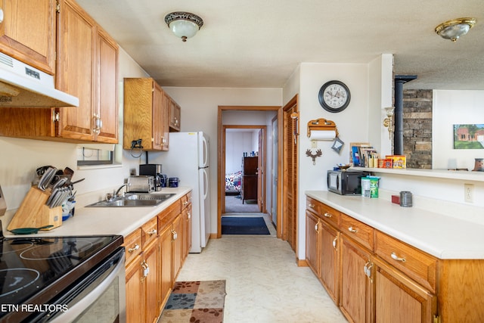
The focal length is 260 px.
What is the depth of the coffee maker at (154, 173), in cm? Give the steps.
Opposite edges: (155, 163), (155, 190)
Real size ≈ 32.4 cm
Size in pixels = 190 - 163 = 27 px
Depth = focal length × real size / size in pixels = 260 × 32.4 / 27 = 312.0 cm
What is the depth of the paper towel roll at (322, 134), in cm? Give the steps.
Opposite edges: (309, 135), (336, 135)
Real size ≈ 30.9 cm
Size in pixels = 336 - 309 = 27 px
Depth = focal length × real size / size in pixels = 260 × 30.9 / 27 = 297.6 cm
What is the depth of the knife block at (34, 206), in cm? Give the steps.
Opposite edges: (8, 224), (61, 223)
Real size ≈ 27.5 cm
Size in pixels = √((61 - 8)² + (224 - 223)²) = 53 px
Depth = focal length × real size / size in pixels = 260 × 27.5 / 53 = 134.9 cm
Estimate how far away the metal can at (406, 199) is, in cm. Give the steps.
Opposite edges: (406, 190), (406, 207)
Real size ≈ 13.0 cm
Size in pixels = 207 - 190 = 17 px
Depth = focal length × real size / size in pixels = 260 × 13.0 / 17 = 198.8 cm
